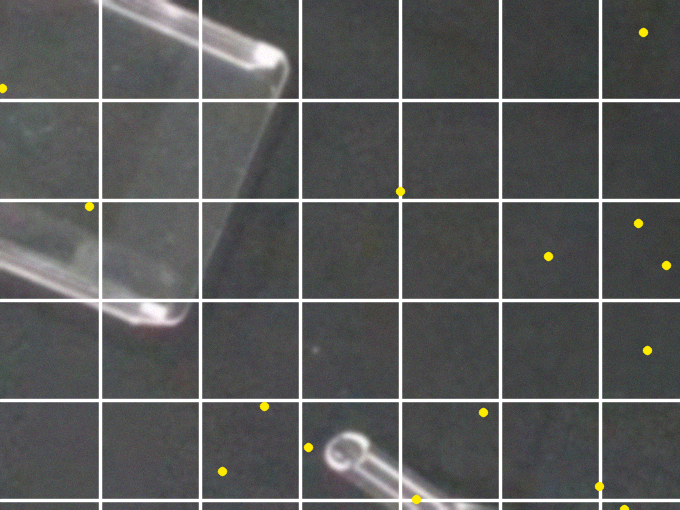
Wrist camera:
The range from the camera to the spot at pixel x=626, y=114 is 16.5 inches.
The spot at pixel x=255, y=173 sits 14.8 inches from the camera.
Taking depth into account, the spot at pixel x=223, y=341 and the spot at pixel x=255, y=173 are 2.1 inches apart.
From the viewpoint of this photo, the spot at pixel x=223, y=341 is 14.1 inches away.
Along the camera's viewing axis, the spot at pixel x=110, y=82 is 14.7 inches out.
